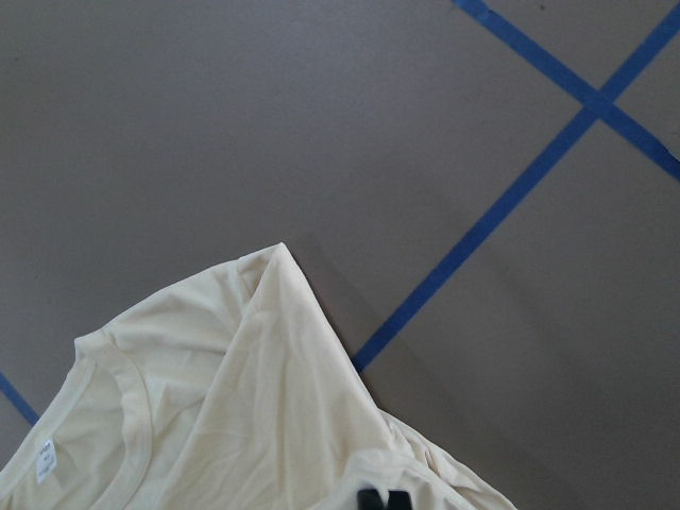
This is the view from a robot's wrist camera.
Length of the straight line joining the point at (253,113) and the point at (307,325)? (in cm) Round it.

roughly 14 centimetres

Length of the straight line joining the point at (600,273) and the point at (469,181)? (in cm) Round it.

roughly 9 centimetres

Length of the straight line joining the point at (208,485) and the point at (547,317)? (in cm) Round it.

roughly 23 centimetres

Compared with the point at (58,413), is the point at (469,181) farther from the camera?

no

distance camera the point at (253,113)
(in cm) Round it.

Its depth is about 31 centimetres.

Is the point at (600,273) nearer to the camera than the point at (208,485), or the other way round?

Looks like the point at (600,273).

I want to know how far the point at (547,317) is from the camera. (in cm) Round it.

It's about 27 centimetres away.

